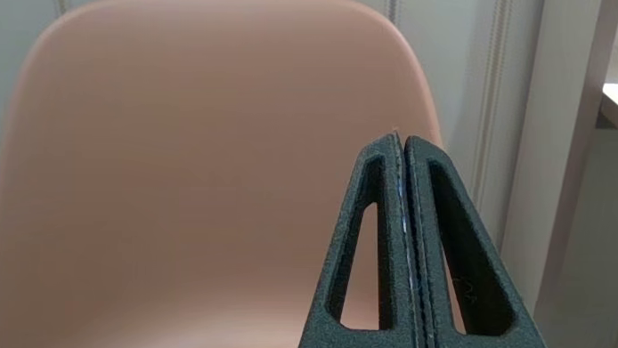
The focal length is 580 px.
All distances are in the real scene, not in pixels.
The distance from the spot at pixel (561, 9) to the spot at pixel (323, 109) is 23.8 centimeters.
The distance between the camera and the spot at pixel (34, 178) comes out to 55.3 centimeters.
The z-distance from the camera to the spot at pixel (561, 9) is 50.5 centimeters.
